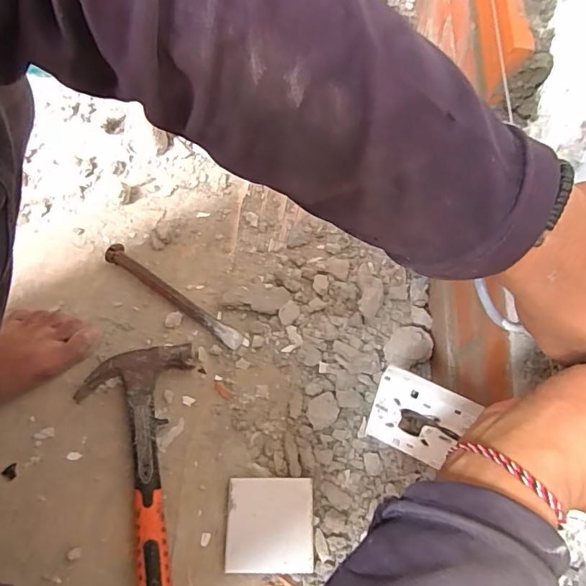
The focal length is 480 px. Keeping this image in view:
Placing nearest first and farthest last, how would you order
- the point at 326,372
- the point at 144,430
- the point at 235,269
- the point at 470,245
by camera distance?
the point at 470,245, the point at 144,430, the point at 326,372, the point at 235,269

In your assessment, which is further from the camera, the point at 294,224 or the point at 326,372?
the point at 294,224

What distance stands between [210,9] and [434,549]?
0.22m

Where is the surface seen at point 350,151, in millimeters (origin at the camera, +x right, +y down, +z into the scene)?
(24, -59, 202)

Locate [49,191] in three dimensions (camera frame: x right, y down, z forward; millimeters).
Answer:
(-336, -140, 663)

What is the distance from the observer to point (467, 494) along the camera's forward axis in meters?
0.19

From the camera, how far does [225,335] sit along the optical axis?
563mm

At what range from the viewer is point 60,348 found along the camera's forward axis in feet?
1.75

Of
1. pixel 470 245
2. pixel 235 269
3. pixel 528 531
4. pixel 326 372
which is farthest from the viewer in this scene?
pixel 235 269

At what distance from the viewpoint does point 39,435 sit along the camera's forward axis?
0.51 m

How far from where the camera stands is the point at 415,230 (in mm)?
224

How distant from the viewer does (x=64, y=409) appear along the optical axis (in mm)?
524

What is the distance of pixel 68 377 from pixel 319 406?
286 millimetres

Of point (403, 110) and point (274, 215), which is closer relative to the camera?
point (403, 110)

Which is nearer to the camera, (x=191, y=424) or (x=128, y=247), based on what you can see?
(x=191, y=424)

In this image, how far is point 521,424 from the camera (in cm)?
21.2

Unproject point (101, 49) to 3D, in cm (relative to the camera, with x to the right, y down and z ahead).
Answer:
(-7.3, -9.2, 18.3)

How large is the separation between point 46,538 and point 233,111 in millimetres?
462

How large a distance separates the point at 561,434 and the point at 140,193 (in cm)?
60.4

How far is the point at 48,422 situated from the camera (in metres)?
0.52

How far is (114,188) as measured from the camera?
0.67 meters

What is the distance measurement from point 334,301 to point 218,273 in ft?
0.50

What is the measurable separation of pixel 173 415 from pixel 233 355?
3.73 inches
